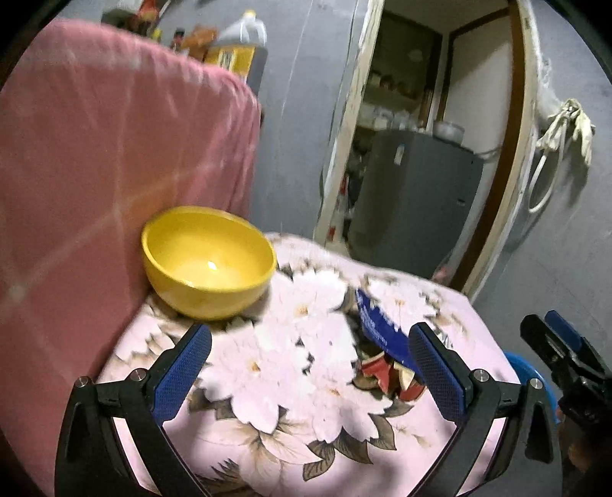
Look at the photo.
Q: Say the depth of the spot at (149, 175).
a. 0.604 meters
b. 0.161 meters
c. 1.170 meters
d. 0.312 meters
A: b
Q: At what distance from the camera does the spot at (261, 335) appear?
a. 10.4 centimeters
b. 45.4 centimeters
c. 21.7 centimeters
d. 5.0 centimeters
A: c
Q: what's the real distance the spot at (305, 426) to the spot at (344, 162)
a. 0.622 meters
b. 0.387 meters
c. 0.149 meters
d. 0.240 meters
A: a
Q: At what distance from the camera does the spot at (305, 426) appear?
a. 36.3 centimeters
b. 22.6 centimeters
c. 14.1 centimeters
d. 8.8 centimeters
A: c
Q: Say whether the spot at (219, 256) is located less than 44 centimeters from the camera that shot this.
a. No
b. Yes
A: b
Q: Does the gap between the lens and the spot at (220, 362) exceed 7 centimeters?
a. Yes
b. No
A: a
